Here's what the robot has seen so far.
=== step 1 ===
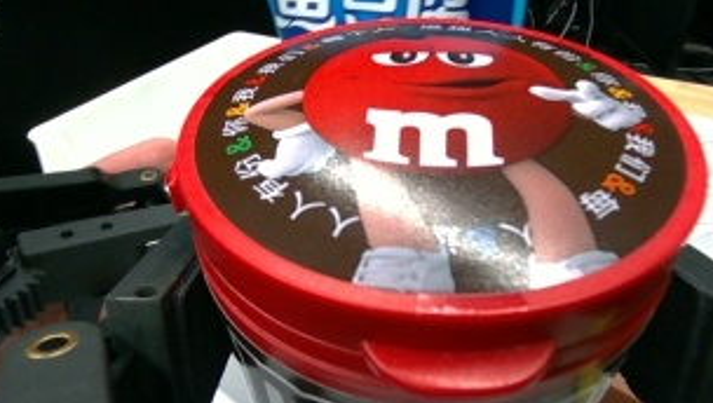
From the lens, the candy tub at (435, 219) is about 5.6 cm away.
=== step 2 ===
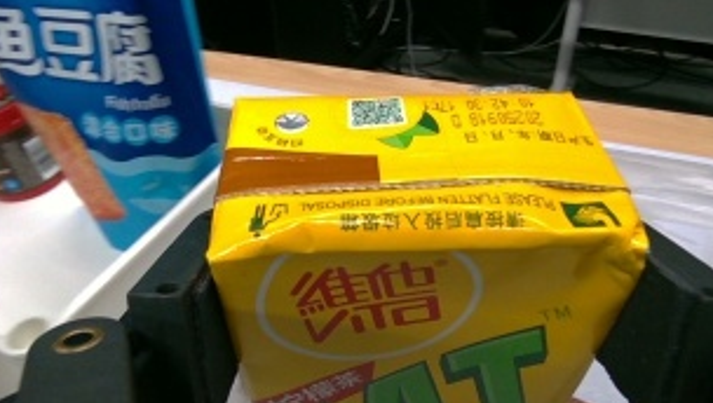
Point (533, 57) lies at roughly 191.2 cm from the camera.
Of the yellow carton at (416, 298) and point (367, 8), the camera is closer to the yellow carton at (416, 298).
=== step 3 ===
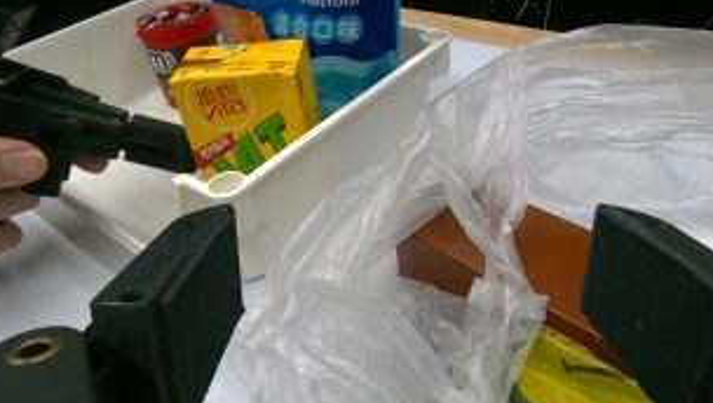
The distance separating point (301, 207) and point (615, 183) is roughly 16.9 cm.
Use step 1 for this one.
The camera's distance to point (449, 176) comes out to 6.1 cm.
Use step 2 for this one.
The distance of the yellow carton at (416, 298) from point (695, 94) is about 193.3 cm.
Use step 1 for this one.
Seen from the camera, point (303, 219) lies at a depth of 5.7 cm.
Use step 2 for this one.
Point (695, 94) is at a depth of 162.6 cm.
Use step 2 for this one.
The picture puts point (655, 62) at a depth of 181.0 cm.
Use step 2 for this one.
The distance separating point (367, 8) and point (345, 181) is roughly 194.7 cm.
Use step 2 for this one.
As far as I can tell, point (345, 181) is 6.9 cm from the camera.
